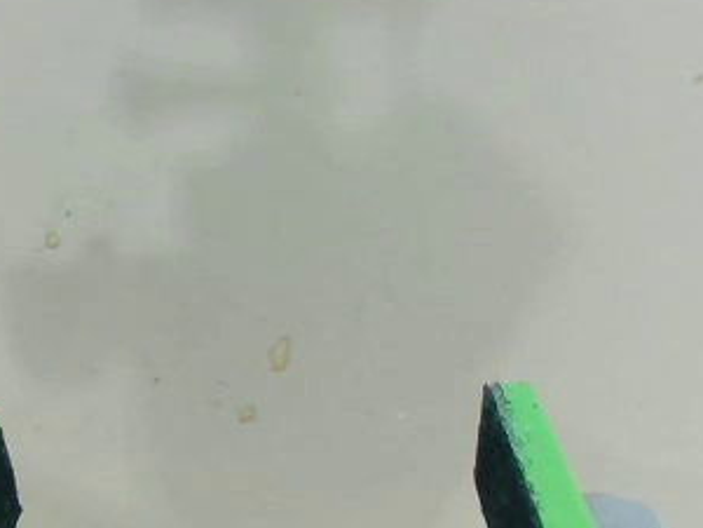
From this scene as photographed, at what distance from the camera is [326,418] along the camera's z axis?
275 millimetres

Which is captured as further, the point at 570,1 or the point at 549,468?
the point at 570,1

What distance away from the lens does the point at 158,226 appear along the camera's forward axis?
248 millimetres

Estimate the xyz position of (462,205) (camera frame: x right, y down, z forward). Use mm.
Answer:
(35, -18, 265)

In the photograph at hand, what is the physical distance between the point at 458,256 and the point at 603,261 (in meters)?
0.052

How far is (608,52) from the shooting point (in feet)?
0.856

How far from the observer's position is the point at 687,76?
268 mm

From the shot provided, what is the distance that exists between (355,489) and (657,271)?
12.8 cm

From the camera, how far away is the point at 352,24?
244 millimetres

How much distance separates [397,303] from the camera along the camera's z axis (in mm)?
269

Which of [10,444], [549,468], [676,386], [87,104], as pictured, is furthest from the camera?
[676,386]

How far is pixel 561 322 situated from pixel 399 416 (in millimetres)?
63

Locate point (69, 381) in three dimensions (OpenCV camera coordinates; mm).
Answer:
(-88, 38, 255)

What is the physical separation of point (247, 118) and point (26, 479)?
13.9 cm

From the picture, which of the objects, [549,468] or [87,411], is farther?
[87,411]

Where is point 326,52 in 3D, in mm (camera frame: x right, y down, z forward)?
(-6, -62, 244)

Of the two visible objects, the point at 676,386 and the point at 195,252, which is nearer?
the point at 195,252

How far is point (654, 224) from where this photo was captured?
28.0 cm

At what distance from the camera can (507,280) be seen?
27.4 centimetres

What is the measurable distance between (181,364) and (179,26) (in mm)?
104

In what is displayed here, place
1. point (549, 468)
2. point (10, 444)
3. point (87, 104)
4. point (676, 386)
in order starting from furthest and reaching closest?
point (676, 386), point (10, 444), point (87, 104), point (549, 468)

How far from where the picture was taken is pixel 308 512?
0.284 meters

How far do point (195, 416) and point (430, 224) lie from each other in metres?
0.096
